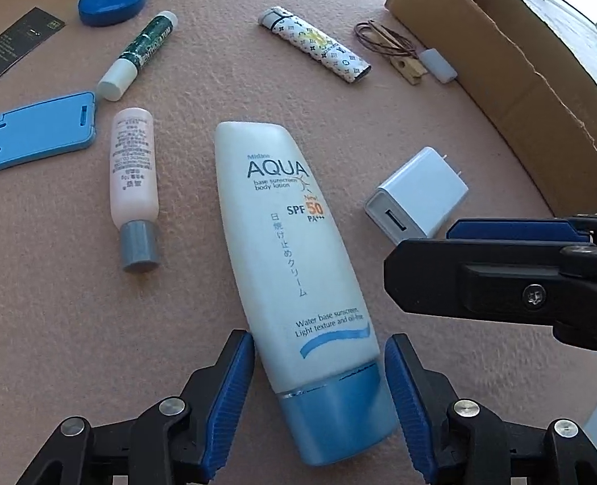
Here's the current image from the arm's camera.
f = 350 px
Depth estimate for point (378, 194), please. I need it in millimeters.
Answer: 160
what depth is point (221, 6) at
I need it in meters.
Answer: 0.206
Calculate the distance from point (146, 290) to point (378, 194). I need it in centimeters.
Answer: 11.1
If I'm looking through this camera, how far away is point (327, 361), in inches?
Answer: 4.3
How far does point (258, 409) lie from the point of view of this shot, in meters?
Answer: 0.126
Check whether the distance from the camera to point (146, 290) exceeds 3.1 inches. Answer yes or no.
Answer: Yes.
